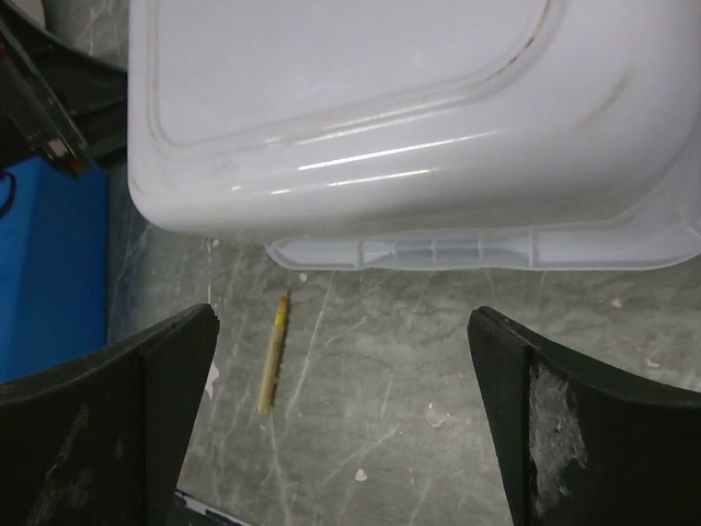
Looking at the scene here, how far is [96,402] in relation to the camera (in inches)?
3.07

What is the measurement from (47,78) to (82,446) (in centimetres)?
27.0

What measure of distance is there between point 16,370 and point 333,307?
0.334 meters

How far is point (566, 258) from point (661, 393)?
190 millimetres

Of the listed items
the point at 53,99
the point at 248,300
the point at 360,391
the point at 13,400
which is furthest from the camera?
the point at 248,300

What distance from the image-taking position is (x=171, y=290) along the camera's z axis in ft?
1.476

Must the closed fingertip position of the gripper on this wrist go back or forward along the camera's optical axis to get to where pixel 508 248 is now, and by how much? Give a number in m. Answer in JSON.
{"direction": "forward", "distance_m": 0.114}

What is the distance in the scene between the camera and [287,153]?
174 mm

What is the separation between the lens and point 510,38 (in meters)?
0.131

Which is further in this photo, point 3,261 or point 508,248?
point 3,261

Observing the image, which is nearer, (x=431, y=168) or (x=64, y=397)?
(x=64, y=397)

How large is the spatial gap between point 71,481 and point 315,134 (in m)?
0.133

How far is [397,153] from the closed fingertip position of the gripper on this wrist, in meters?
0.056

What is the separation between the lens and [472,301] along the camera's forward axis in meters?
0.282

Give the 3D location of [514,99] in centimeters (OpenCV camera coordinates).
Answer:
(4.7, -4.9, 13.0)

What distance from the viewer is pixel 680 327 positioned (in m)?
0.223

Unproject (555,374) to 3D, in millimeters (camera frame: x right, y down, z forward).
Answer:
(41, 24, 89)

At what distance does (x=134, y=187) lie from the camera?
227 mm

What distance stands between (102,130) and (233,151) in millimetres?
142

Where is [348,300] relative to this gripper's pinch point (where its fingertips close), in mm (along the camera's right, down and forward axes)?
(-5, 15, 183)

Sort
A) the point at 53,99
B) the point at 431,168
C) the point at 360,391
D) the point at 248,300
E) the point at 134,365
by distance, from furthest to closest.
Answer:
1. the point at 248,300
2. the point at 360,391
3. the point at 53,99
4. the point at 431,168
5. the point at 134,365

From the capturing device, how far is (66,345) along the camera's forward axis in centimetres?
46.8

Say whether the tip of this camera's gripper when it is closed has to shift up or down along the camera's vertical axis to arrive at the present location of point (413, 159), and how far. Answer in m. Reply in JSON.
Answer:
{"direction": "up", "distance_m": 0.051}

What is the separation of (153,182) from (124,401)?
158 millimetres

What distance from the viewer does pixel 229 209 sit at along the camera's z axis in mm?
196

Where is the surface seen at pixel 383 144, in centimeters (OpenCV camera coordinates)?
(0.9, -4.1, 15.2)
